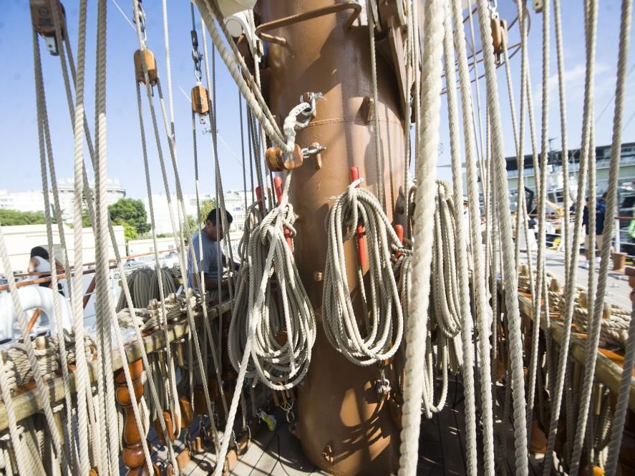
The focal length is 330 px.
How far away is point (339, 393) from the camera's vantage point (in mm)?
1699

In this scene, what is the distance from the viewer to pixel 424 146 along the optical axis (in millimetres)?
558

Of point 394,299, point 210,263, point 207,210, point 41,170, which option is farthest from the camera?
point 207,210

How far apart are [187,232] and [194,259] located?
0.52ft

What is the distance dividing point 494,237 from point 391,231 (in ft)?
1.42

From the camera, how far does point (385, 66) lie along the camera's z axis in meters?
1.76

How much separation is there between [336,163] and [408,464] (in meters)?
1.34

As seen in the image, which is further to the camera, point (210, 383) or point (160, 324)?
point (210, 383)

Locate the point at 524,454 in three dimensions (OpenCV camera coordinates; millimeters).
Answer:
(430, 449, 701)

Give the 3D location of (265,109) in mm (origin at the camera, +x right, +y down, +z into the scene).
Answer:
(-181, -443, 1155)

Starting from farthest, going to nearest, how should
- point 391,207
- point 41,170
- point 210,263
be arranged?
point 210,263
point 391,207
point 41,170

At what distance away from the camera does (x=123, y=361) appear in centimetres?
121

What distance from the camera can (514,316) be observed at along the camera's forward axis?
2.43ft

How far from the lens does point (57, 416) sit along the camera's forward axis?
120 centimetres

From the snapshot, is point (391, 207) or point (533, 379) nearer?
point (533, 379)

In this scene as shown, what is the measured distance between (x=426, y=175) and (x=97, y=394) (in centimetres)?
150

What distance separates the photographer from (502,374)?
2238 mm

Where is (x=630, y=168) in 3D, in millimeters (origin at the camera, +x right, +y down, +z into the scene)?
(25499, -5665, 27603)

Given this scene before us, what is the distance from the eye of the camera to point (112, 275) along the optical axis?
4.84 meters

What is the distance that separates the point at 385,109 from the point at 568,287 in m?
1.14

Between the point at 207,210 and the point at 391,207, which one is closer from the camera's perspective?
the point at 391,207

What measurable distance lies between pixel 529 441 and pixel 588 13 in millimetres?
1721

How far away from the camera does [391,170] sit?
176 centimetres
